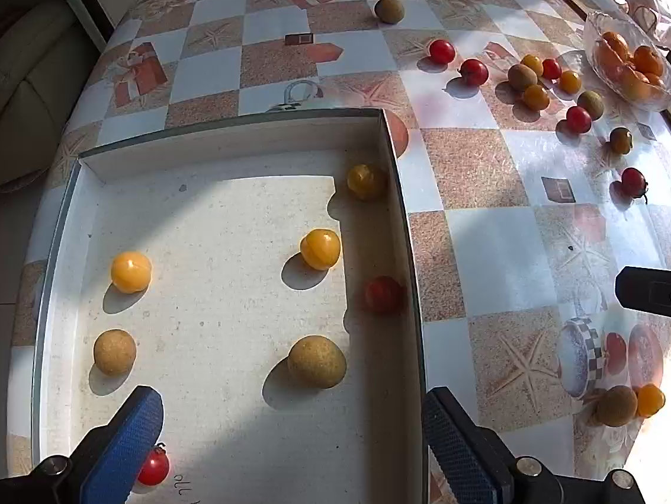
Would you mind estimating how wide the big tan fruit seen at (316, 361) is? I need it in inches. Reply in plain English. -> The width of the big tan fruit seen at (316, 361) is 1.1 inches.
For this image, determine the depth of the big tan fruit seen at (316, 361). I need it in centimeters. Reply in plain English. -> From the lens, the big tan fruit seen at (316, 361) is about 16.4 centimeters away.
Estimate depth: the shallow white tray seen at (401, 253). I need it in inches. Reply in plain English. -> From the viewpoint of this photo, the shallow white tray seen at (401, 253) is 7.0 inches away.
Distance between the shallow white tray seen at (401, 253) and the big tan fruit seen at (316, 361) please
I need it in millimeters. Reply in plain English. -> The vector from the shallow white tray seen at (401, 253) to the big tan fruit seen at (316, 361) has a length of 69 millimeters.
